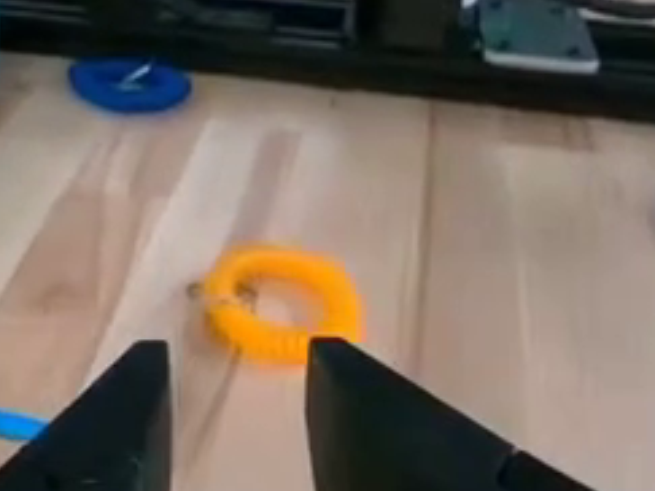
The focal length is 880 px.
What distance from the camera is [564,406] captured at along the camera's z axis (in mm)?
275

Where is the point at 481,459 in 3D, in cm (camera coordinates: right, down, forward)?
(1.2, 1.8, 7.7)

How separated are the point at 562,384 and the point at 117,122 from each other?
0.219 m

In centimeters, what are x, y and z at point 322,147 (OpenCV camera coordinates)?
(-0.4, -4.3, 38.7)

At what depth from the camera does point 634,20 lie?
0.469 metres

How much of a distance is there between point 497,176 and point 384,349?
12.3cm

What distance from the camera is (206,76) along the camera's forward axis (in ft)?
1.410

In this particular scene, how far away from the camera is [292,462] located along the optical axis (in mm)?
244

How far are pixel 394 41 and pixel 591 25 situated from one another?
0.365 ft

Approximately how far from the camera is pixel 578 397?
27.9 centimetres

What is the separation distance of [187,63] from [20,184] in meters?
0.123

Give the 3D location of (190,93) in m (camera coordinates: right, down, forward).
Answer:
(-0.067, -0.073, 0.415)

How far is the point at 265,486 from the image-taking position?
23.7cm

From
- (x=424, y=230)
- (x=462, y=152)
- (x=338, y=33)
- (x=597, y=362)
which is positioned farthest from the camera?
(x=338, y=33)

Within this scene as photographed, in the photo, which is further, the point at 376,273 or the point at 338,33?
the point at 338,33

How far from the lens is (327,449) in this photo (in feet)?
0.316

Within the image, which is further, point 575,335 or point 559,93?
point 559,93

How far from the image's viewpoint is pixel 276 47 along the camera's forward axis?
1.384ft

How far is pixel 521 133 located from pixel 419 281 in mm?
127

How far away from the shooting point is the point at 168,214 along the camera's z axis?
1.092 ft

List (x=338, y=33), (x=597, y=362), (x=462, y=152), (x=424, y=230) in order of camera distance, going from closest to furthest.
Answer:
(x=597, y=362), (x=424, y=230), (x=462, y=152), (x=338, y=33)

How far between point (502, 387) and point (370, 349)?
41mm

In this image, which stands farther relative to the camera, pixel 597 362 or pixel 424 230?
pixel 424 230
